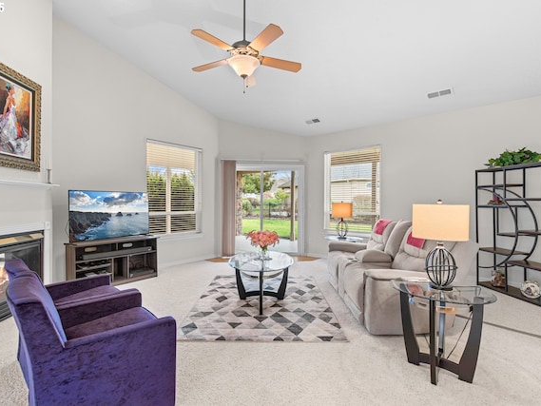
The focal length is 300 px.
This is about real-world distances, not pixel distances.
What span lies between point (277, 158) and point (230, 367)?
4.79 metres

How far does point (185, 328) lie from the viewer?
2766 mm

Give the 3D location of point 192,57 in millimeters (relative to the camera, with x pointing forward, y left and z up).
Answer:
(4063, 1070, 1995)

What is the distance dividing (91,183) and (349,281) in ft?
12.4

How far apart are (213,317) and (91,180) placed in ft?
9.16

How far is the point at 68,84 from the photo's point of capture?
157 inches

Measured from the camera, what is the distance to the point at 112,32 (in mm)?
3957

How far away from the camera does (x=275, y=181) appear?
6534 mm

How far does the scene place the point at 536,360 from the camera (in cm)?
229

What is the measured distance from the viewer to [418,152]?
496 centimetres

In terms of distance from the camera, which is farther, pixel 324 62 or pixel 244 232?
pixel 244 232

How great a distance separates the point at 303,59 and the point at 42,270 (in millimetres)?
3935

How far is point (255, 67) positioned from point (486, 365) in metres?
3.02

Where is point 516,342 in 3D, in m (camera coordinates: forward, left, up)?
(2.56, -2.09, -1.18)

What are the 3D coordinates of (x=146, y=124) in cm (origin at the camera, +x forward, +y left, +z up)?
(498, 208, 133)

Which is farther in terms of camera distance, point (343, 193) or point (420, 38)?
point (343, 193)

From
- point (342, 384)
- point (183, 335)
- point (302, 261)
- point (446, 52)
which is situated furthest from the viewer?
point (302, 261)

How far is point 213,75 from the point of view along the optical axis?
439 cm

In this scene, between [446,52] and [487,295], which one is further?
[446,52]

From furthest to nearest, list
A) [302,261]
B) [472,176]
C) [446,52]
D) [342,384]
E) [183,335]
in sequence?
[302,261], [472,176], [446,52], [183,335], [342,384]

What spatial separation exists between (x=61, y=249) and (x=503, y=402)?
474cm

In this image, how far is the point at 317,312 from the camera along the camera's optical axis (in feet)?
10.5

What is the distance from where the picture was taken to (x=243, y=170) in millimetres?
6522
